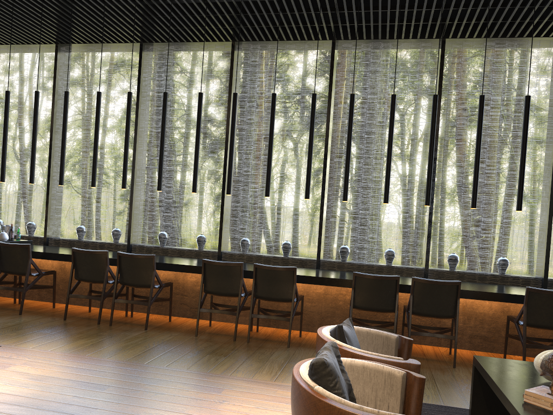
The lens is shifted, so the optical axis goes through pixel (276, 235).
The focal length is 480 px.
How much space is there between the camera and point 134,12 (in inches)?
250

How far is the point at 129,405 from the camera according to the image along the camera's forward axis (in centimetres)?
310

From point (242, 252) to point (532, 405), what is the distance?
17.6 ft

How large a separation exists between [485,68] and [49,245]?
17280mm

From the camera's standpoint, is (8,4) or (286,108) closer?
(8,4)

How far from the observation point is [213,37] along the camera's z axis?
23.5ft

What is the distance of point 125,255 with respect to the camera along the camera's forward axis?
5.30m

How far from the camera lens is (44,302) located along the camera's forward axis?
638 cm

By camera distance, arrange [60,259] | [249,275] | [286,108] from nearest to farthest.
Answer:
[249,275] < [60,259] < [286,108]

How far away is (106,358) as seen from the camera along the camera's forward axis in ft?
13.4

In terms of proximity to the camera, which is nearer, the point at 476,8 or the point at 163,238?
the point at 476,8

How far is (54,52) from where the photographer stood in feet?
26.8

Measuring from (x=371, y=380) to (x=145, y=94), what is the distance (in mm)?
6571

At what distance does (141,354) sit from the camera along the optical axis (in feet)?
14.0

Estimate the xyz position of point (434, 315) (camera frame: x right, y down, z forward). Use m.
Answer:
(1.56, 0.79, 4.72)

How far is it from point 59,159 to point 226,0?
13.2ft

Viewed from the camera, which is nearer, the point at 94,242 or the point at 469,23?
the point at 469,23

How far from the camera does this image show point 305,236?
20.0 metres

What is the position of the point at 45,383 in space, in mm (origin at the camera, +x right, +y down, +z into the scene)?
(-1638, 1048, 3385)

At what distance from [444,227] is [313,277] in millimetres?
14915

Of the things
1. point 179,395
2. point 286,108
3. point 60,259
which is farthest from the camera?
point 286,108

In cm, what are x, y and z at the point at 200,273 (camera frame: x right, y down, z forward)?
(-90, 44, 563)

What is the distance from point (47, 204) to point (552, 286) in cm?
762
